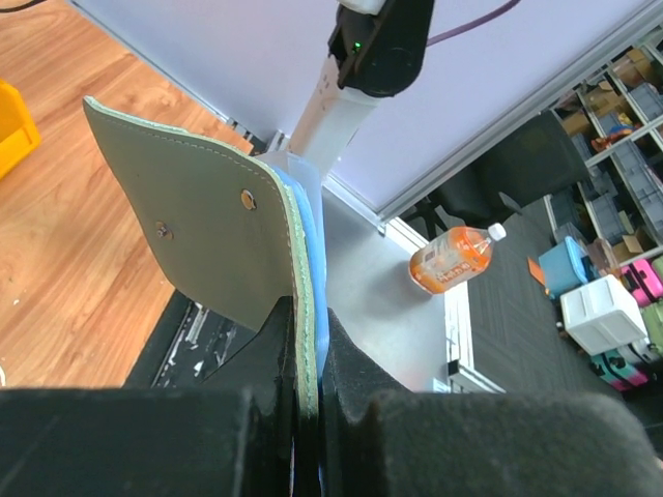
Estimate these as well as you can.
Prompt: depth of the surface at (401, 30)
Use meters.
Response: About 0.384 m

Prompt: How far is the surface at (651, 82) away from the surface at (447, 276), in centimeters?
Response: About 584.9 cm

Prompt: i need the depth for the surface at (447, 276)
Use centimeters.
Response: About 92.8 cm

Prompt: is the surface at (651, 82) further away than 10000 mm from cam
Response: No

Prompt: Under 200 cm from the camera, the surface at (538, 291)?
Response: No

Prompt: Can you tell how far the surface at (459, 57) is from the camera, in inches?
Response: About 30.1 in

